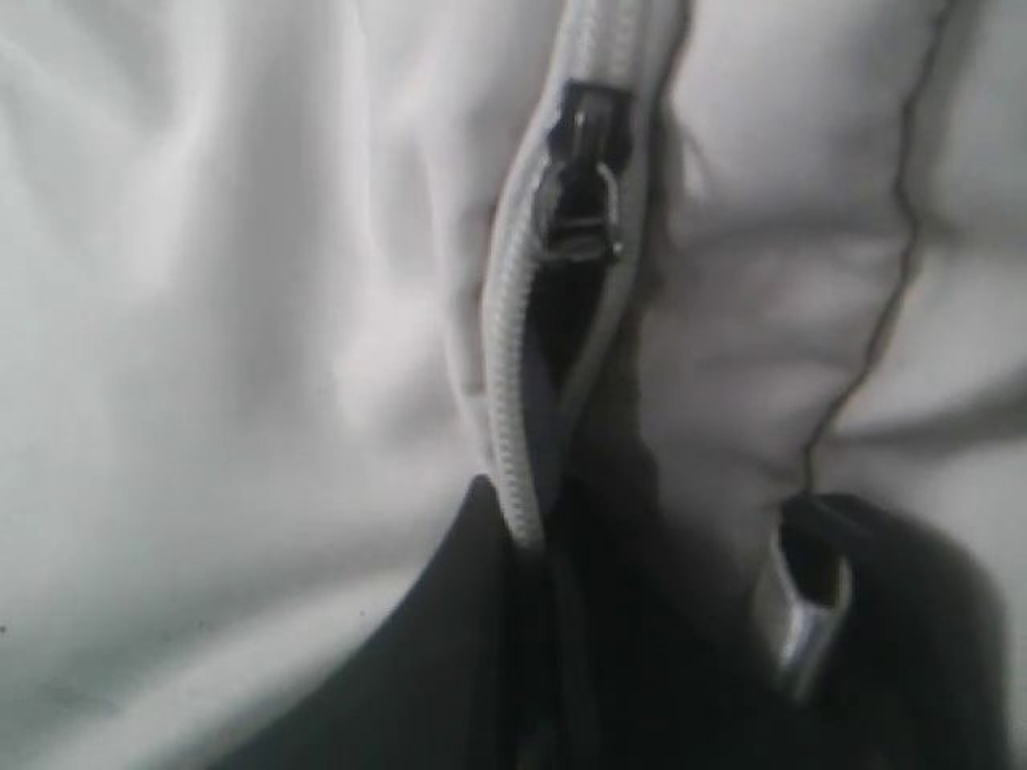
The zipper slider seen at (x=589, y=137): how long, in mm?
Around 22 millimeters.
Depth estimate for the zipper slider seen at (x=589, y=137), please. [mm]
Around 99 millimeters.
